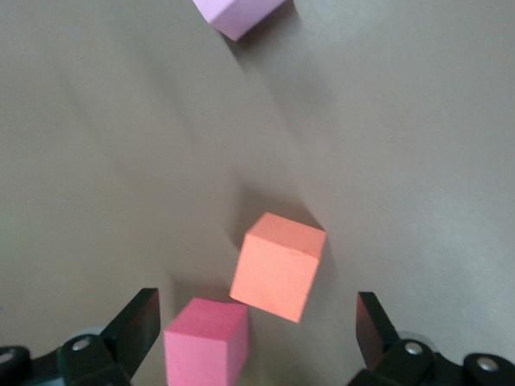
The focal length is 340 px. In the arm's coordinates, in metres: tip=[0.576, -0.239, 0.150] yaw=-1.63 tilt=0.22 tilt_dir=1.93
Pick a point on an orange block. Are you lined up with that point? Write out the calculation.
Orange block: pixel (279, 265)
Where the gripper would land: (296, 231)
Gap right in the image ≈ -0.010 m
Gap up in the image ≈ -0.020 m
Image right, in the arm's axes = (cos(yaw), sin(yaw)) = (cos(-1.63), sin(-1.63)) = (-0.059, -0.998)
Image up, in the arm's axes = (-sin(yaw), cos(yaw)) = (0.998, -0.059)
Move = gap right · image right + gap up · image up = -0.010 · (-0.059, -0.998) + (-0.020) · (0.998, -0.059) = (-0.019, 0.011) m
Goal = tip + move = (0.576, -0.239) + (-0.019, 0.011) = (0.557, -0.228) m
Length of the move = √((-0.019)² + 0.011²) = 0.022 m
Lined up (within 0.02 m)? 0.022 ≥ 0.02, so no
